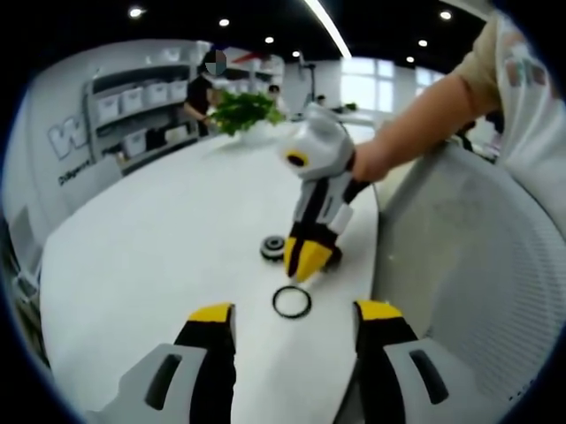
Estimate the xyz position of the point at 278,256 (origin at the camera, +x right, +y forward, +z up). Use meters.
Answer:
(-0.017, 0.253, -0.054)

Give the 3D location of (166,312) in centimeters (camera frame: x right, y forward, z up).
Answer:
(-16.1, 18.3, -12.4)

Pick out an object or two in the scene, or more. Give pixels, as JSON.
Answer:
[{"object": "black rubber ring", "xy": [292, 302]}]

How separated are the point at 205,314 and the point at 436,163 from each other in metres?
0.353

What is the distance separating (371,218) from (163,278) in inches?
14.93

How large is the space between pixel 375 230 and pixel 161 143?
2485 millimetres

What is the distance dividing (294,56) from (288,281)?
5.607m

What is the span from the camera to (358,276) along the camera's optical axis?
231 mm

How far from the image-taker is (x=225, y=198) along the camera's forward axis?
0.428 m

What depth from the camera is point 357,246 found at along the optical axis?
0.921 feet

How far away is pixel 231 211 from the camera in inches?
14.90

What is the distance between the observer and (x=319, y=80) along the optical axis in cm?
409.9

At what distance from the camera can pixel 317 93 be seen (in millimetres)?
4290

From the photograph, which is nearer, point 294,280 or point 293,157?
point 293,157

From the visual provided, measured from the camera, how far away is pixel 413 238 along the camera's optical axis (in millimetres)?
249

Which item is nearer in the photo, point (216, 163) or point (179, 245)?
point (179, 245)

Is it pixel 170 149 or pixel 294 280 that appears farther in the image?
pixel 170 149

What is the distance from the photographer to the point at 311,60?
12.614 feet
